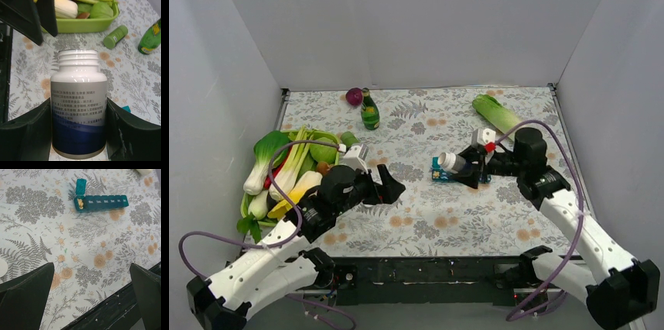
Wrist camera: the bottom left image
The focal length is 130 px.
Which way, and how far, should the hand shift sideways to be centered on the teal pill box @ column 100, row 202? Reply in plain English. For the fingers to line up with the teal pill box @ column 100, row 202, the hand should shift 2 centimetres to the right.
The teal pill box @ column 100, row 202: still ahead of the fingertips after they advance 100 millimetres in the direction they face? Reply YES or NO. YES
